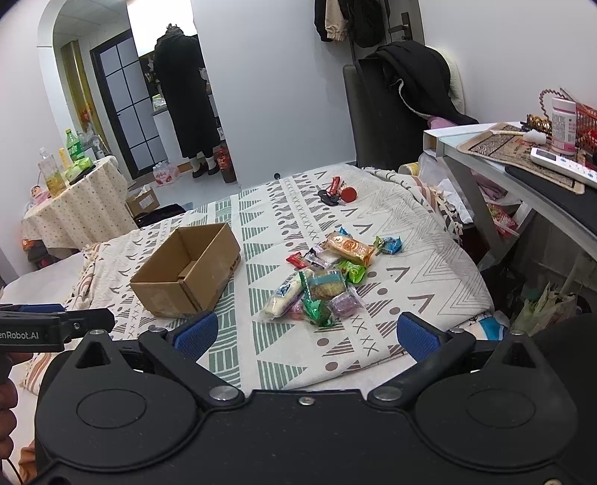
Say which is nearer to the lens: the spot at [439, 97] or the spot at [541, 295].
The spot at [541, 295].
Can you tell how far the spot at [98, 90] is from the camera, in metres?
2.333 m.
For the spot at [240, 222] and the spot at [177, 429], whose distance to the camera is larger?
The spot at [240, 222].
Nearer to camera: the spot at [183, 265], or the spot at [297, 103]?
The spot at [183, 265].
